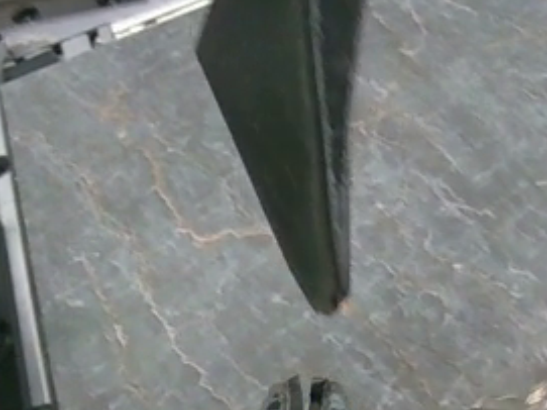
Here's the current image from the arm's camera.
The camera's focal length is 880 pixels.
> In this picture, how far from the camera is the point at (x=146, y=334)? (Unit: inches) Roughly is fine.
~19 inches
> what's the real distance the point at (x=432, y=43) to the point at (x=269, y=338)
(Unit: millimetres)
~233 millimetres
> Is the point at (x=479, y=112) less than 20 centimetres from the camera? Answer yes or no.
no
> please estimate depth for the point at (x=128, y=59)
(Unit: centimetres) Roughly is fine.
~64 centimetres
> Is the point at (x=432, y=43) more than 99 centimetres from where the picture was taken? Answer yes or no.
no
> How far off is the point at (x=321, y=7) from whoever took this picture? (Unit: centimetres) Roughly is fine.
~17 centimetres
